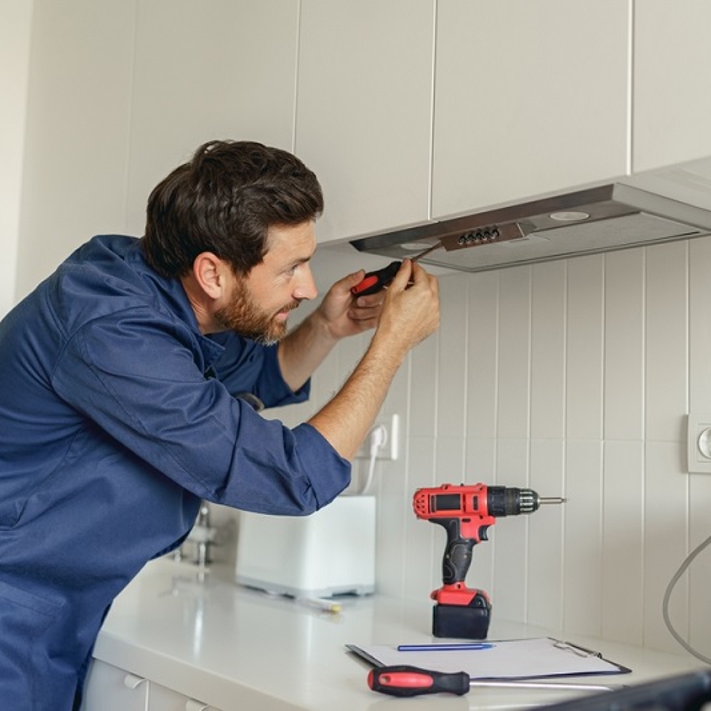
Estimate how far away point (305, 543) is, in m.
1.898
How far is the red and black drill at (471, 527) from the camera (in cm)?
151.0
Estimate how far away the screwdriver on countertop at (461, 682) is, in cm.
111.4
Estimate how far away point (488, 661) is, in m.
1.309
